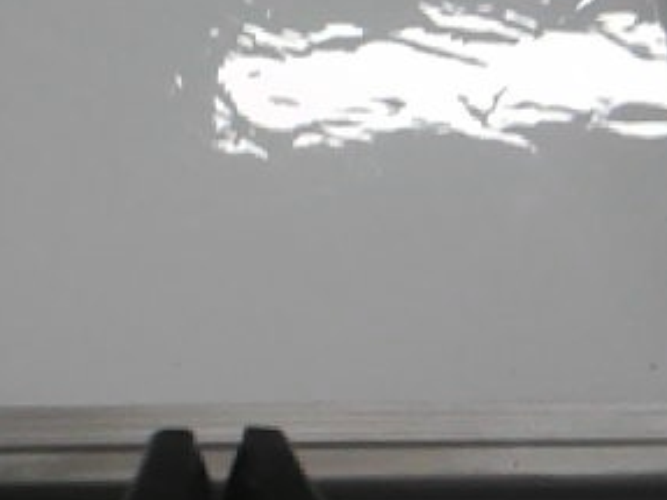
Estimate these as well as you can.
**Question:** Pixel x=556, y=370 to pixel x=235, y=398, how far (cm)? No need to be exact. Number only.
**Answer:** 8

**Question:** I need the actual distance from pixel x=547, y=445 to pixel x=203, y=208, not the on-screen one. Measure in cm. No need to be exact. Number only.
**Answer:** 10

**Question:** Quick one: depth of pixel x=235, y=398 (cm)? No need to be exact. Number only.
**Answer:** 27

**Question:** the depth at pixel x=217, y=73 (cm)? No need to be exact. Number only.
**Answer:** 29

**Question:** For this image, determine the depth of pixel x=547, y=445. Measure in cm. No need to be exact. Number only.
**Answer:** 27

**Question:** Pixel x=217, y=73 to pixel x=40, y=412, how far (cm)? No need to be exact. Number only.
**Answer:** 10

